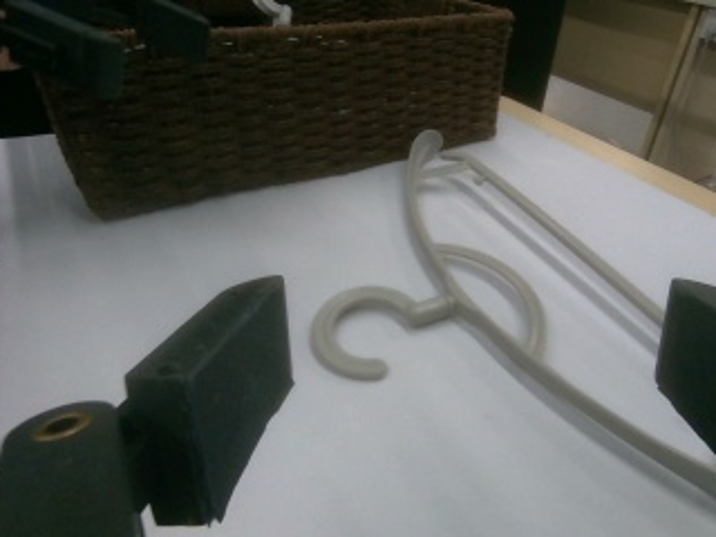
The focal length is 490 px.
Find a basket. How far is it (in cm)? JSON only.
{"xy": [312, 97], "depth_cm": 38.4}
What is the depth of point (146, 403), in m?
0.062
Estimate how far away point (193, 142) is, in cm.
35.3
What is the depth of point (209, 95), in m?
0.342
